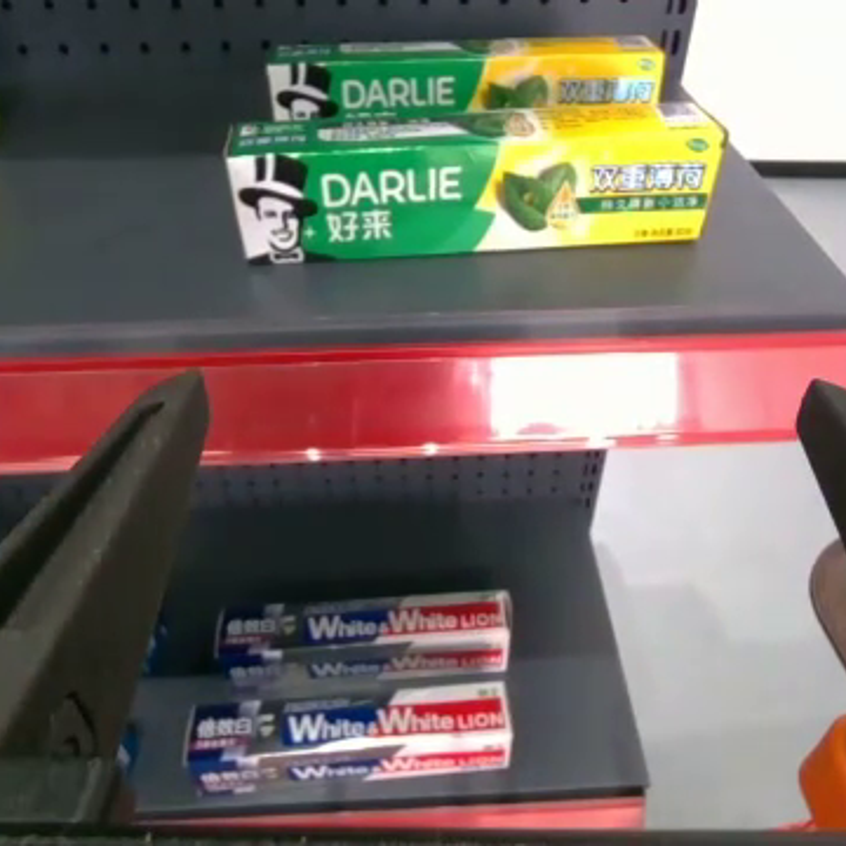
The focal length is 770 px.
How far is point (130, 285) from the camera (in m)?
0.292
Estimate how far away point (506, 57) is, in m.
0.349
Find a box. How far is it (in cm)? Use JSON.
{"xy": [428, 78], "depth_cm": 35.1}
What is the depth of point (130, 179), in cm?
36.7
